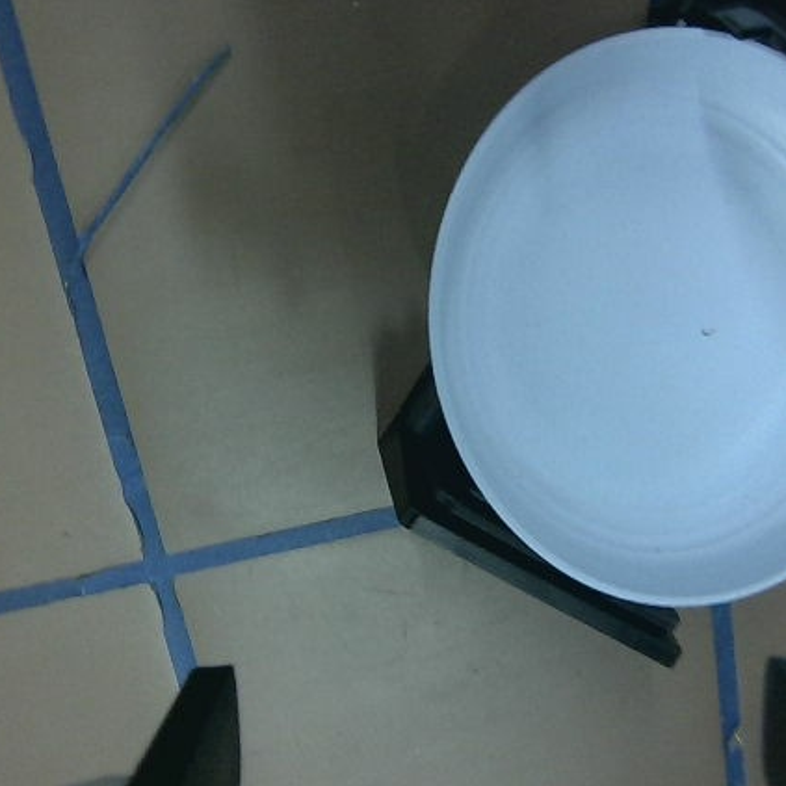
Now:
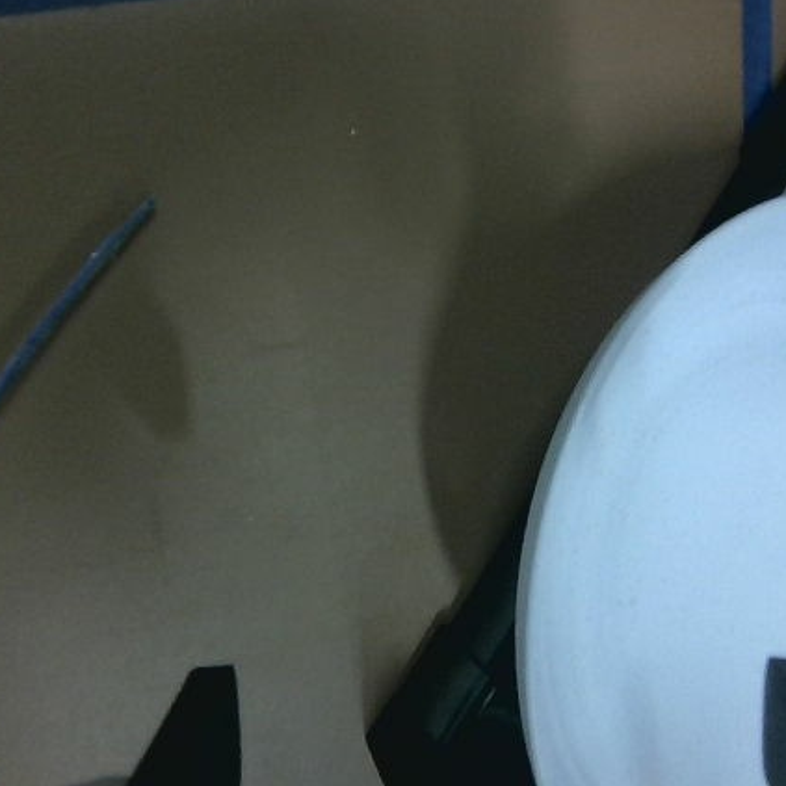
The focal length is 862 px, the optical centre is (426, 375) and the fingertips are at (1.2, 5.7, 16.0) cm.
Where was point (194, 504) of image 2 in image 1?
[258, 256]
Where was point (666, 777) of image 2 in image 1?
[568, 455]
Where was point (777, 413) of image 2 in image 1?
[666, 207]
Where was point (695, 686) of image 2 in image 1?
[593, 397]
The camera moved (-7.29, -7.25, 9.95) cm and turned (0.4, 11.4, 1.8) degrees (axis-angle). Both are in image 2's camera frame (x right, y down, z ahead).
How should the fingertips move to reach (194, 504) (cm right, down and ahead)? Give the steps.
Match in image 1: (258, 256)
Lens distortion: small
Without the rotation = (258, 256) rotated by (-0.4, -11.4, -1.8) degrees = (67, 263)
Shift in y = 263 - 504 = -241 px
Pixels from centre = 263 - 375 = -112 px
Depth = (focal length * move down - pixels from centre * move ahead) / shift = (862 * (-7.25) - (-112) * 9.95) / (-241) = (-6249.5 - (-1114.4)) / (-241) = -5135.1 / (-241) = 21.3 cm
Right of the camera = (x - centre x) * depth / focal length = (194 - 426) * 21.3 / 862 = -5.7 cm
Down from the camera = (y - centre y) * depth / focal length = (504 - 375) * 21.3 / 862 = 3.2 cm
From the fingertips = (right, down, depth) - fingertips = (-5.7, 3.2, 21.3) - (1.2, 5.7, 16.0) = (-6.9, -2.5, 5.3) cm
Between the fingers? no
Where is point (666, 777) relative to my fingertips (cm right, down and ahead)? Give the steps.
Match in image 1: (568, 455)
Lens distortion: small
Without the rotation = (568, 455) rotated by (-0.4, -11.4, -1.8) degrees = (398, 458)
Shift in y = 458 - 777 = -319 px
Pixels from centre = 458 - 375 = 83 px
Depth = (focal length * move down - pixels from centre * move ahead) / shift = (862 * (-7.25) - 83 * 9.95) / (-319) = (-6249.5 - 825.85) / (-319) = -7075.35 / (-319) = 22.2 cm
Right of the camera = (x - centre x) * depth / focal length = (666 - 426) * 22.2 / 862 = 6.2 cm
Down from the camera = (y - centre y) * depth / focal length = (777 - 375) * 22.2 / 862 = 10.4 cm
From the fingertips = (right, down, depth) - fingertips = (6.2, 10.4, 22.2) - (1.2, 5.7, 16.0) = (5.0, 4.7, 6.2) cm
Between the fingers? no
